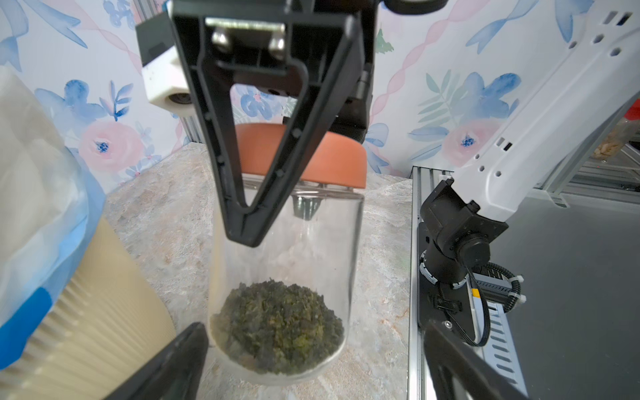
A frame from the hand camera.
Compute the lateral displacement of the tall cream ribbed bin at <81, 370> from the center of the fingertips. 14.2 cm to the left
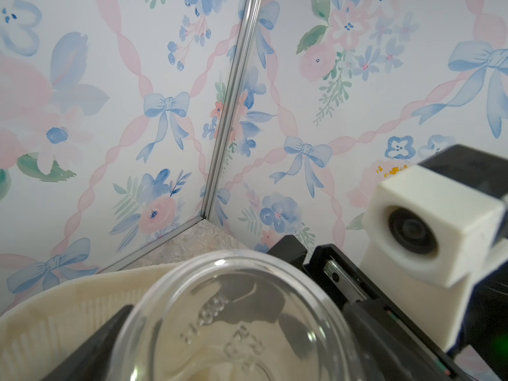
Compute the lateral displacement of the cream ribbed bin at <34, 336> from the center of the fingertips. 16.7 cm to the left
